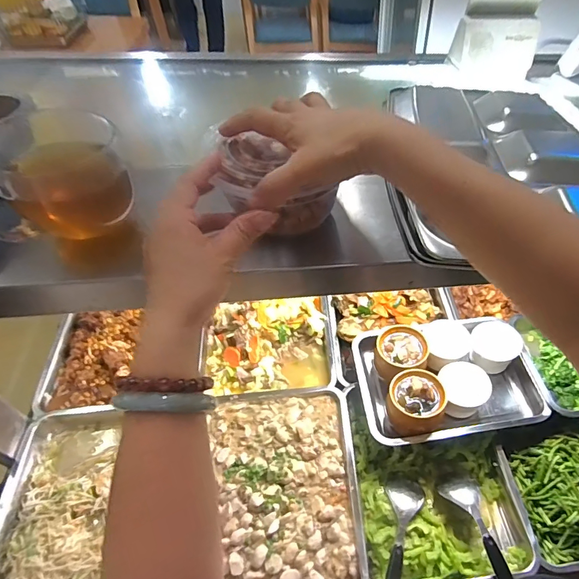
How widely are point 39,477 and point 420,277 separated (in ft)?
2.452

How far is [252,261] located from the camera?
43.3 centimetres

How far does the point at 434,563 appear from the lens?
54.8 cm

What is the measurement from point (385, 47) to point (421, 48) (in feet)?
1.981

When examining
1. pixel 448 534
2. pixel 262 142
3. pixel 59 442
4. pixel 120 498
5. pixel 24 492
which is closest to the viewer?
pixel 120 498

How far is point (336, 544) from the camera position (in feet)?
1.902

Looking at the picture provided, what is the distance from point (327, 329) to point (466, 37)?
0.571 metres

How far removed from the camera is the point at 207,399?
0.322 meters

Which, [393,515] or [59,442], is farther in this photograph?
[59,442]

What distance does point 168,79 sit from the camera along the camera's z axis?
77.4cm

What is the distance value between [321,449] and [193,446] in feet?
1.469

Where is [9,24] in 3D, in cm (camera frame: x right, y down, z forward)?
(-120.4, -113.4, 228.3)

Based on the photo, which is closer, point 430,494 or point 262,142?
point 262,142

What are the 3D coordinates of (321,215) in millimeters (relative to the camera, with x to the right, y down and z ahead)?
(37, -67, 412)

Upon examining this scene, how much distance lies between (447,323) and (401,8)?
6.108ft

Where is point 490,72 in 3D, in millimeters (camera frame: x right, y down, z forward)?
(334, -343, 667)

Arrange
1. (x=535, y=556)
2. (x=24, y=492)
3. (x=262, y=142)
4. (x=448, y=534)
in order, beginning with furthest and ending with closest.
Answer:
1. (x=24, y=492)
2. (x=448, y=534)
3. (x=535, y=556)
4. (x=262, y=142)

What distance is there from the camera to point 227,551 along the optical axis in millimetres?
589

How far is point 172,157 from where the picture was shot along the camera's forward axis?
0.810 metres

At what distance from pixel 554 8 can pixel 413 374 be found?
6.119 feet

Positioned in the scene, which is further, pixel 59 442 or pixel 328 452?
pixel 59 442

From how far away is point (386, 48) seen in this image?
7.291 ft

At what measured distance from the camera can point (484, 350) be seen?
0.748 meters
